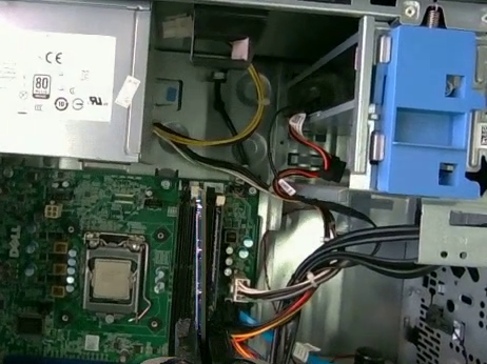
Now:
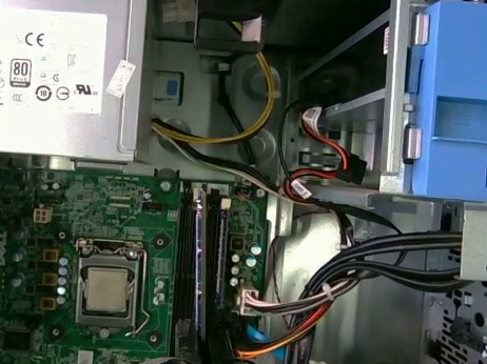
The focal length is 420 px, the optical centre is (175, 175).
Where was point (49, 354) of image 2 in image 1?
[58, 338]
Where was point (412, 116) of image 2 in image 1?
[377, 123]
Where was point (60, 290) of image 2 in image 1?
[69, 280]
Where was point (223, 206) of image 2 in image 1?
[218, 203]
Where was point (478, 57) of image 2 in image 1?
[431, 74]
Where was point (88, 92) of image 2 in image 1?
[99, 102]
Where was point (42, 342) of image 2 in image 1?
[53, 327]
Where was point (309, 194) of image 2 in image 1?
[294, 191]
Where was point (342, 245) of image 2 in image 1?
[325, 238]
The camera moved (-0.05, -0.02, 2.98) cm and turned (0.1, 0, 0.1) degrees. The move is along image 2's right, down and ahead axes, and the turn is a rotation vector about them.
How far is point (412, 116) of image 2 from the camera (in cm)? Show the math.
In image 1: (377, 123)
Lens distortion: small
Corrected for the turn = (377, 123) rotated by (-0.1, 0, -0.1) degrees = (377, 123)
Disparity in x = 377 - 412 = -35 px
Pixels from centre = 377 - 175 = 202 px
Depth = (focal length * move right - pixels from centre * move ahead) / disparity = (420 * (-0.05) - 202 * 2.98) / (-35) = (-21 - 601.96) / (-35) = -622.96 / (-35) = 17.8 cm
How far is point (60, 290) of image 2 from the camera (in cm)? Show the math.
In image 1: (69, 280)
Lens distortion: small
Corrected for the turn = (69, 280) rotated by (-0.1, 0, -0.1) degrees = (69, 281)
Disparity in x = 69 - 60 = 9 px, too small to triangulate
Depth by eye ~ 31.1 cm
